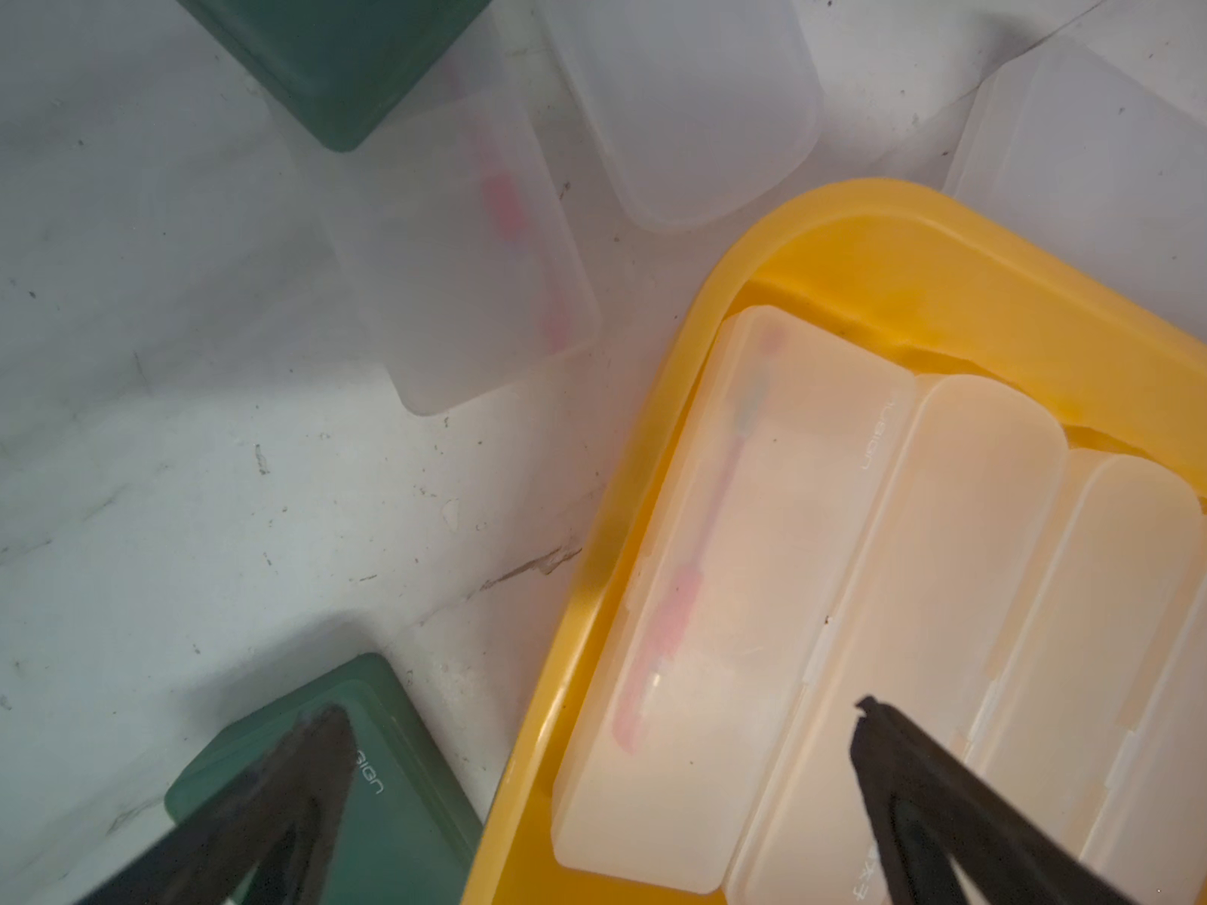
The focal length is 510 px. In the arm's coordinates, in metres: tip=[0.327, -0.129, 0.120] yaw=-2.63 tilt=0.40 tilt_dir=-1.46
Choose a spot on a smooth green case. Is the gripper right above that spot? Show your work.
Smooth green case: pixel (410, 827)
Spot straight below the gripper: (570, 558)
Offset right in the picture ≈ -0.057 m
Offset up in the picture ≈ -0.077 m
Picture right, in the arm's axes = (cos(yaw), sin(yaw)) = (cos(-2.63), sin(-2.63)) = (-0.872, -0.490)
Picture up, in the arm's axes = (-sin(yaw), cos(yaw)) = (0.490, -0.872)
Move = offset right * picture right + offset up * picture up = -0.057 * (-0.872, -0.490) + (-0.077) * (0.490, -0.872) = (0.012, 0.095) m
Goal = tip + move = (0.327, -0.129) + (0.012, 0.095) = (0.339, -0.034) m
Distance to move = sqrt(0.012^2 + 0.095^2) = 0.096 m
Lined up (within 0.02 m)? 0.096 >= 0.02, so no
